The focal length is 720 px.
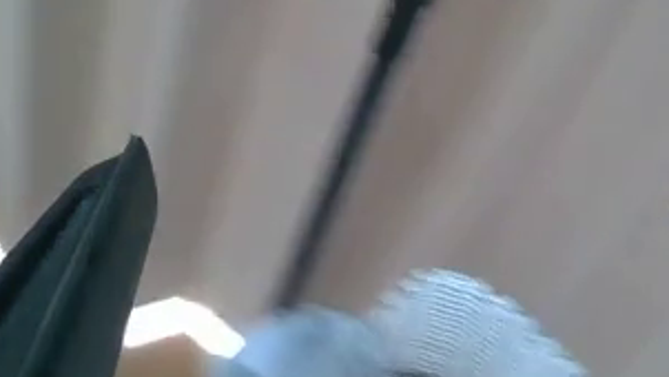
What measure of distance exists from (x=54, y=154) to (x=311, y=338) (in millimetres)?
607

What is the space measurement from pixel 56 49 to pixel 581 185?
668 millimetres

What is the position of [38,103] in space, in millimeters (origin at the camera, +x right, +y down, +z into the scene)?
(-365, -105, 920)

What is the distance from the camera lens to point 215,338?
109.9 cm

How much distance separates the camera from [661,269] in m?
1.008

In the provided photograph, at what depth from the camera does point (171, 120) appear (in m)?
0.921

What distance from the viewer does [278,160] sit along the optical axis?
3.106ft

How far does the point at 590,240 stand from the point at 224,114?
1.710 ft

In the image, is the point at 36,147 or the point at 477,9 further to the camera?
the point at 36,147

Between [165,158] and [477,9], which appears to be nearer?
[477,9]

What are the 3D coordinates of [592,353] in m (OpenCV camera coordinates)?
(0.403, 0.257, 1.095)

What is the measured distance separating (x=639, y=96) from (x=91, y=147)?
686 millimetres

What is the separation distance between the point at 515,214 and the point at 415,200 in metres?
0.135

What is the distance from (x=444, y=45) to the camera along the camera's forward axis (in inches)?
32.06

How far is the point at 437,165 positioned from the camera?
0.922 m

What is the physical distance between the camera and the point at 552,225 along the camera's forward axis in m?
0.968

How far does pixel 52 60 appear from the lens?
2.882ft

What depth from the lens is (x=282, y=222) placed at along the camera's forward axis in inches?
40.22

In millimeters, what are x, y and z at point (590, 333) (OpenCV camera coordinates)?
(389, 221, 1068)

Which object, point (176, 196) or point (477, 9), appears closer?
point (477, 9)

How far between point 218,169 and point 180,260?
185mm
